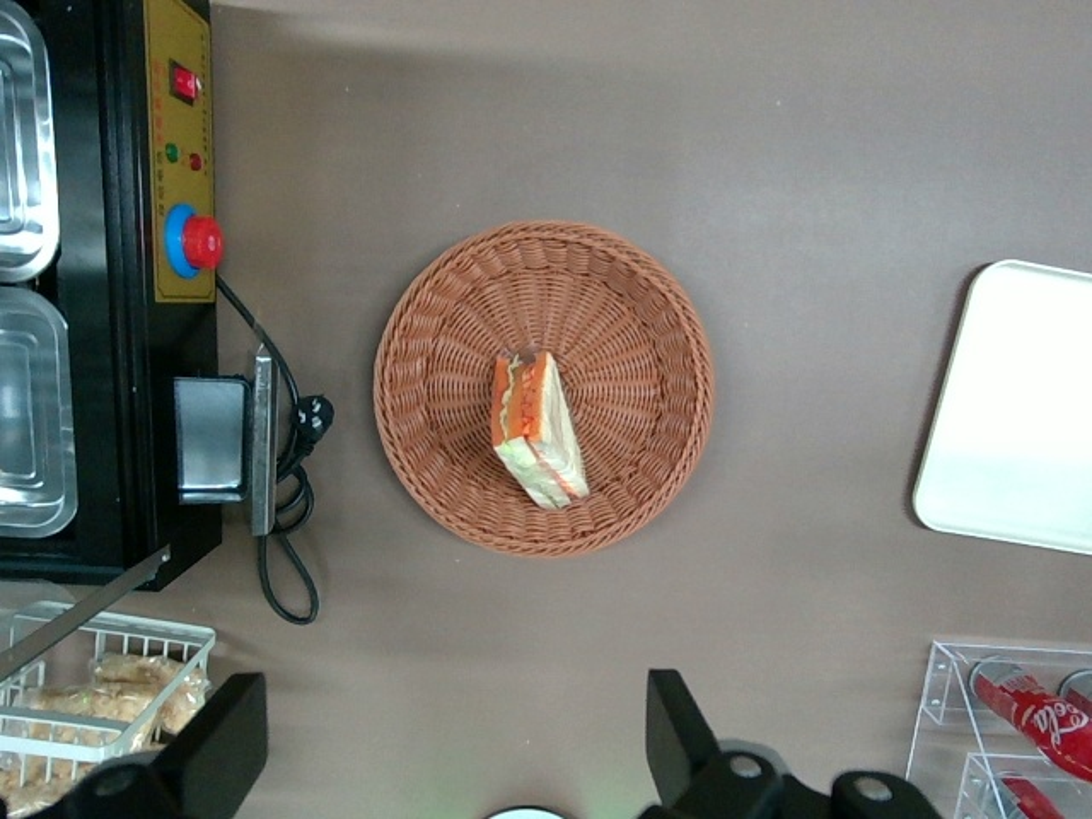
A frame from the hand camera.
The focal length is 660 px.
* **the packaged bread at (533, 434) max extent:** 0.14 meters
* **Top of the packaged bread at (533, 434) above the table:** 0.13 meters
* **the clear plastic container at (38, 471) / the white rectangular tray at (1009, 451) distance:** 0.85 meters
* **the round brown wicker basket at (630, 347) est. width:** 0.29 meters
